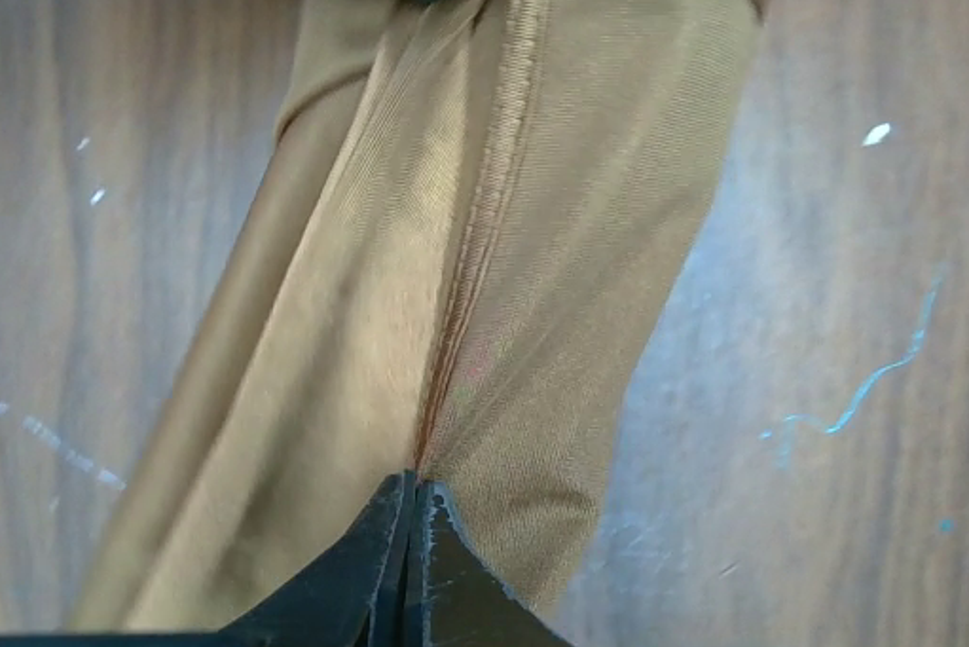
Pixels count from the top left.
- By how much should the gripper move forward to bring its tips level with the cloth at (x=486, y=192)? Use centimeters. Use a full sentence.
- Ignoring sideways offset, the cloth at (x=486, y=192) is ahead of the fingertips along the gripper's axis by 4.8 cm.
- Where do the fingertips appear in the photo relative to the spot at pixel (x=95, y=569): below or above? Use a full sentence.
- In the photo, the fingertips are above the spot at pixel (x=95, y=569).
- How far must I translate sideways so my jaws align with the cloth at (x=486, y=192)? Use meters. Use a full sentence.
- The left/right displacement of the cloth at (x=486, y=192) relative to the tool tip is 0.014 m right.
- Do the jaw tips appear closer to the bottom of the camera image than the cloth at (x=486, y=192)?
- Yes.
